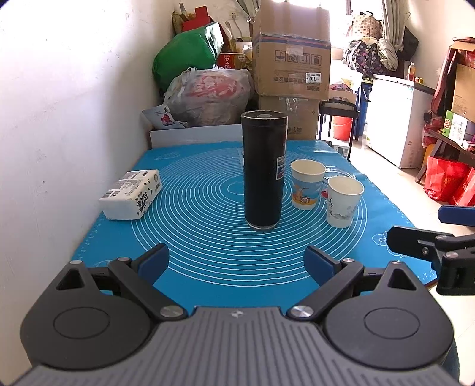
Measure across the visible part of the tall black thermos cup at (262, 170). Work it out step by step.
Actual size ≈ 6.0 cm
Opposite edges: (243, 170), (284, 170)
Apparent size = 284 − 243 = 41 px
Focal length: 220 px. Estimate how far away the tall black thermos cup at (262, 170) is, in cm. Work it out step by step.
Depth = focal length × actual size / apparent size = 220 × 6.0 / 41 = 32.2 cm
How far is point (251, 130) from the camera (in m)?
0.28
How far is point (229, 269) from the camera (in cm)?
30.0
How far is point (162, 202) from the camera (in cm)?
45.2
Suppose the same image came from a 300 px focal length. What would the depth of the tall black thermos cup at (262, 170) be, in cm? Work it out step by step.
Depth = focal length × actual size / apparent size = 300 × 6.0 / 41 = 43.9 cm
